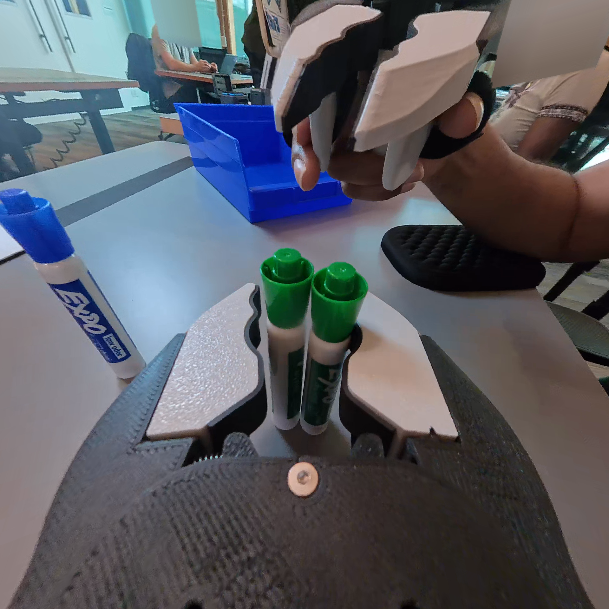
Out of the grey table at <184, 257> and the blue marker at <69, 280>, which one is the farther away? -> grey table
Estimate the depth separation of point <38, 48> relative to point <49, 412>. [inches] Digits only. -> 127.3
Depth reading at point <366, 154> in inches? Digits only. -> 6.3
What depth does the camera see point <283, 278> at in inches? Digits only. -> 3.3
Please tell me whether point <567, 199> or point <203, 197> is farther from the camera. -> point <203, 197>
